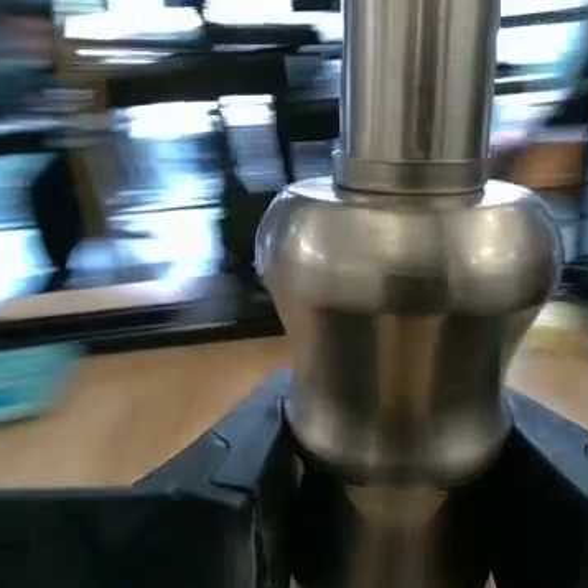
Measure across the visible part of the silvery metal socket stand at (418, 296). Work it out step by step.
Real size ≈ 3.7 cm
Edge pixels: (274, 296), (547, 296)
Size in the image = 547 − 274 = 273 px
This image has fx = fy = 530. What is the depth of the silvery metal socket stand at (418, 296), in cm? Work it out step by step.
Distance = focal length × real size / size in the image = 530 × 3.7 / 273 = 7.2 cm
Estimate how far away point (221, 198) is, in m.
0.581
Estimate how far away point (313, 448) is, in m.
0.076
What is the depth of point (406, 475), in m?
0.072
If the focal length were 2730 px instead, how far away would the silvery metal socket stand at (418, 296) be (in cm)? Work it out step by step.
Distance = focal length × real size / size in the image = 2730 × 3.7 / 273 = 37.0 cm
